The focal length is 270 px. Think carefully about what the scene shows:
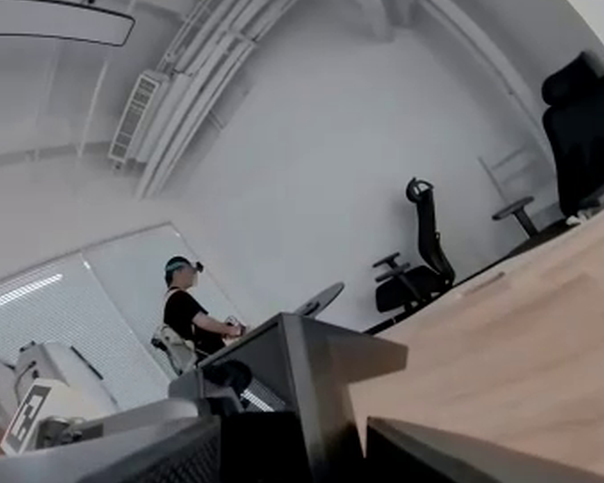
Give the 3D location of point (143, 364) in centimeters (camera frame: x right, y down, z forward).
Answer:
(-127.6, 95.4, 180.5)

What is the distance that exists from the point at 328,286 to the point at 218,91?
201.6 centimetres

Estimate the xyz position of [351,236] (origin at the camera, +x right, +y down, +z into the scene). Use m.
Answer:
(0.424, -0.050, 2.298)

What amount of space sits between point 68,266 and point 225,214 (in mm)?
1556

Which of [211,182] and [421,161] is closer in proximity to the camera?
[421,161]

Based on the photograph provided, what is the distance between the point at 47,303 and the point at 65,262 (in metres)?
0.401

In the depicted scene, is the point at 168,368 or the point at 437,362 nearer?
the point at 437,362

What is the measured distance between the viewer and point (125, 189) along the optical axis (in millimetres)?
2616

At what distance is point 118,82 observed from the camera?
207.5 cm

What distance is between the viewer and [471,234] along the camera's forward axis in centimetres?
192.0

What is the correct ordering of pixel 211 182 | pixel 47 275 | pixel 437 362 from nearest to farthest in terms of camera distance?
pixel 437 362, pixel 47 275, pixel 211 182

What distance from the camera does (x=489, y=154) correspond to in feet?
5.767

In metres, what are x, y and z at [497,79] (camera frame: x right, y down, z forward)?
(1.173, -1.015, 1.365)

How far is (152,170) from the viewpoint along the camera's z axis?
247.9 cm

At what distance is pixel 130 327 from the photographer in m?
1.915

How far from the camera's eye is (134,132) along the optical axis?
6.866ft

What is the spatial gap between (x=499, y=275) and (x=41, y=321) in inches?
102.17

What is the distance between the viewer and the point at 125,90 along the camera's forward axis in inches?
86.61

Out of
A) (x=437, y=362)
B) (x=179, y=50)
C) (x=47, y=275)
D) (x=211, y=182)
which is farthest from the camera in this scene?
(x=211, y=182)

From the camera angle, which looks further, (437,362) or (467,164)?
(467,164)

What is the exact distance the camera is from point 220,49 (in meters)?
1.911

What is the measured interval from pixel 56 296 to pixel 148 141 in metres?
1.578

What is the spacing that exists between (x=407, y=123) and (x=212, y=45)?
162.0 centimetres
